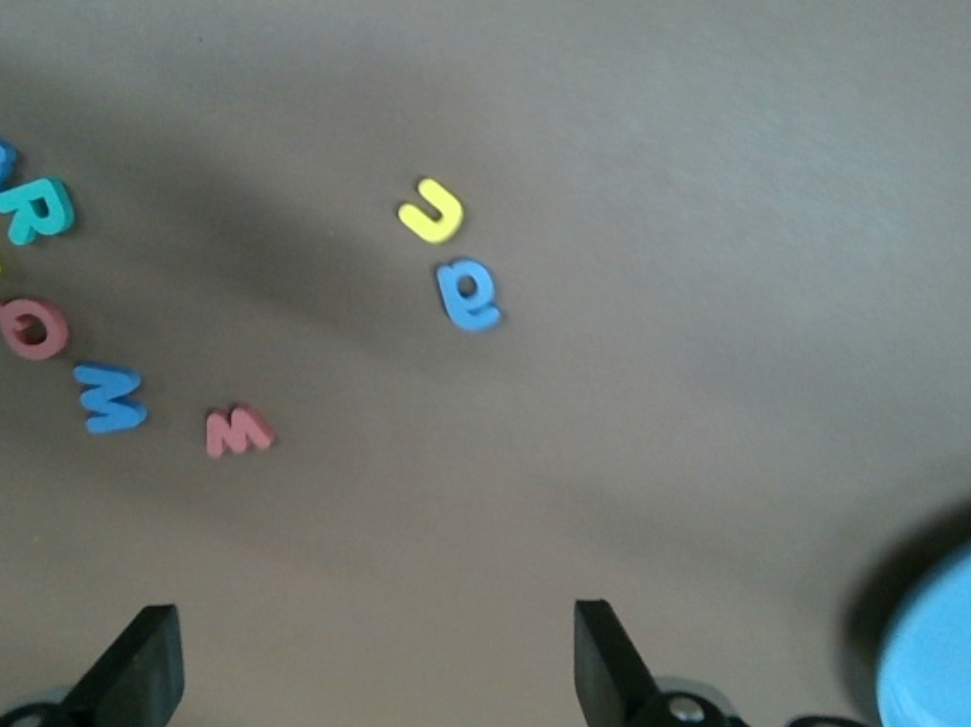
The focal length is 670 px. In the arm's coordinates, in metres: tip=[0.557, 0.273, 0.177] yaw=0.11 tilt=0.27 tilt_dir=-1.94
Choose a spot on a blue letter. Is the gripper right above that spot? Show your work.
Blue letter: at (475, 312)
Spot straight below the gripper: (442, 364)
Error right in the picture: about 0.015 m
Error up in the picture: about 0.028 m
Picture right, in the arm's axes = (cos(yaw), sin(yaw)) = (cos(0.11), sin(0.11)) = (0.994, 0.110)
Picture up, in the arm's axes = (-sin(yaw), cos(yaw)) = (-0.110, 0.994)
Move = error right * picture right + error up * picture up = 0.015 * (0.994, 0.110) + 0.028 * (-0.110, 0.994) = (0.012, 0.029) m
New position = tip + move = (0.557, 0.273) + (0.012, 0.029) = (0.569, 0.302) m
Distance to move = sqrt(0.012^2 + 0.029^2) = 0.031 m
Lined up (within 0.02 m)? 0.031 >= 0.02, so no
